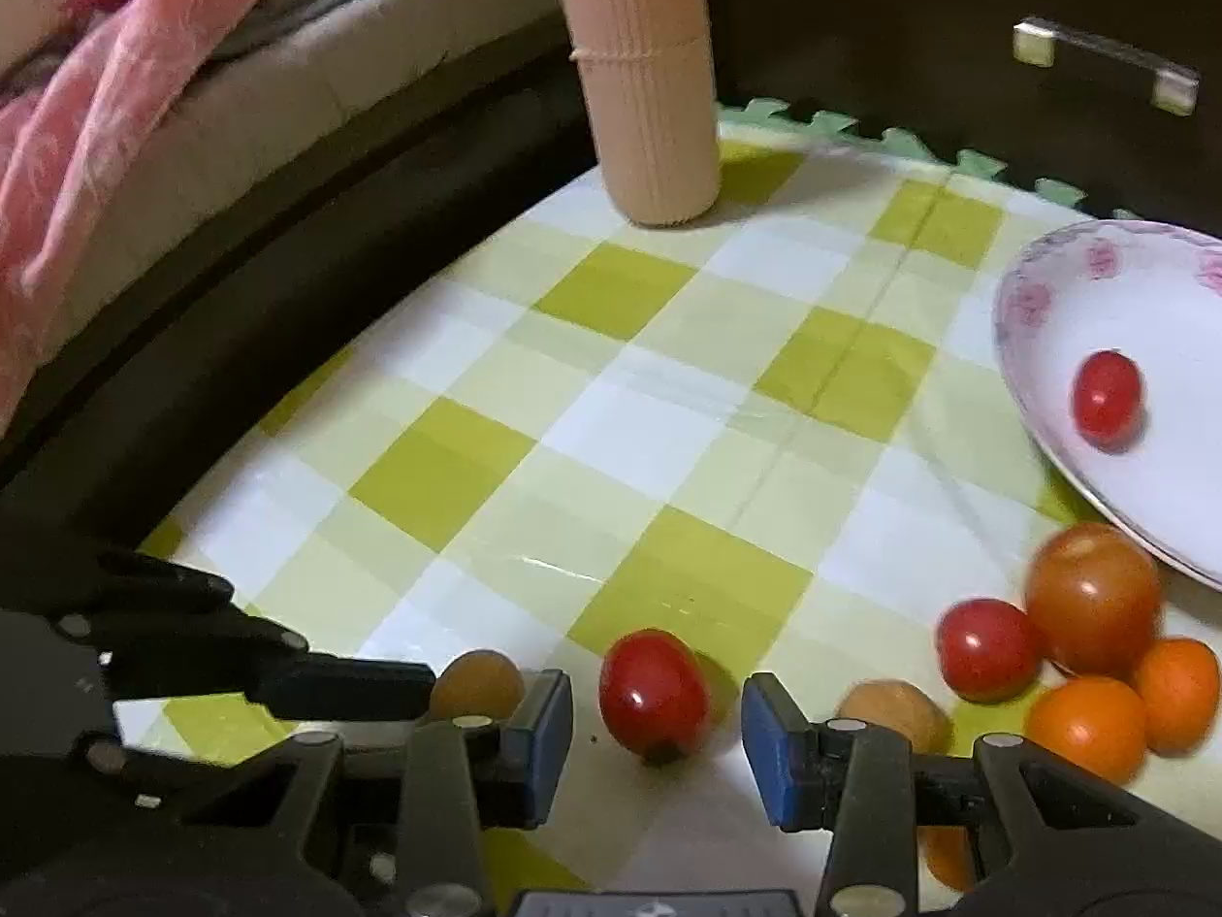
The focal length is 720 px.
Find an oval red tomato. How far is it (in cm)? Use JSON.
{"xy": [656, 707], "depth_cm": 16.7}
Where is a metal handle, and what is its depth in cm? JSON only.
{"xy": [1038, 38], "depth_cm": 24.8}
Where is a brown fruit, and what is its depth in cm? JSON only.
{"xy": [892, 704], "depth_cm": 17.4}
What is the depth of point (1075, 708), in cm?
15.9
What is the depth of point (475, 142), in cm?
35.7
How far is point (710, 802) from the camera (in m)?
0.187
